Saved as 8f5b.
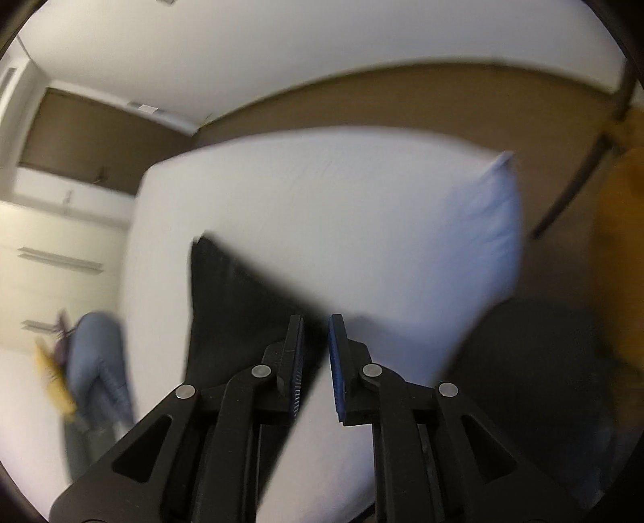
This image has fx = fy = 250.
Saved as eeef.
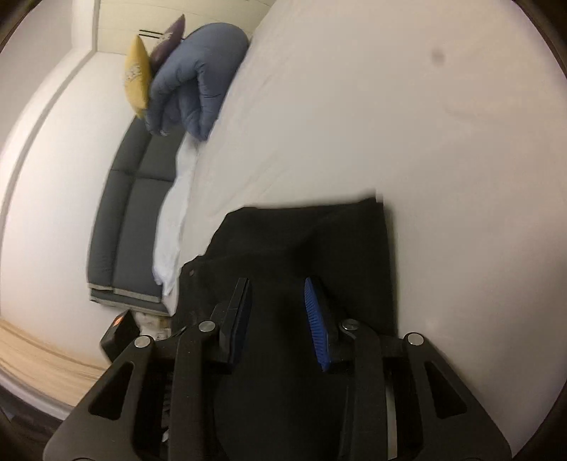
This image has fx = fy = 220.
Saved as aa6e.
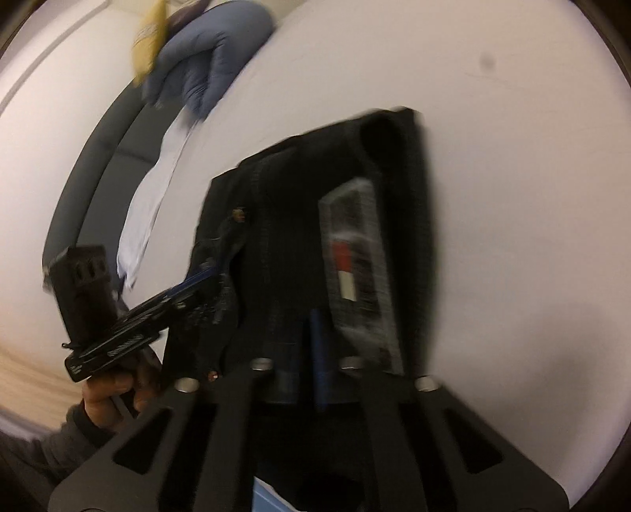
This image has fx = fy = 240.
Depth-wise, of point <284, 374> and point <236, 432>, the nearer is point <236, 432>.
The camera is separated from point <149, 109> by 51 inches.
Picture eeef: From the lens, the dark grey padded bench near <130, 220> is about 57 inches away.
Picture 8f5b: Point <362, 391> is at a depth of 3 inches.
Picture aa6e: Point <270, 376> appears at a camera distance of 3 inches.
